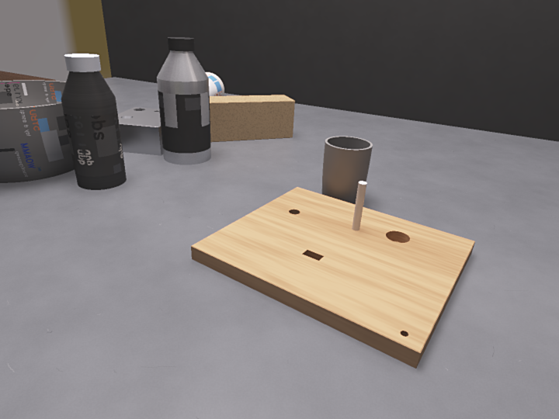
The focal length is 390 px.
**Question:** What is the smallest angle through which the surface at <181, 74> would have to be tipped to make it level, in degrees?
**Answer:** 58

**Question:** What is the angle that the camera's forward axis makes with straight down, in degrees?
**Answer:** 64

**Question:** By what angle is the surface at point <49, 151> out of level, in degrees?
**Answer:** 73

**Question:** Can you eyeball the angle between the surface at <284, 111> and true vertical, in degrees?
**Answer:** 0

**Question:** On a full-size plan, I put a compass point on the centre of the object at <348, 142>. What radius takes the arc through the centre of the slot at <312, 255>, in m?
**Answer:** 0.137

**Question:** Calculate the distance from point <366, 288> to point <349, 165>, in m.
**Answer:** 0.150

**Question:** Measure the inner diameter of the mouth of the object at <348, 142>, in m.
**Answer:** 0.043

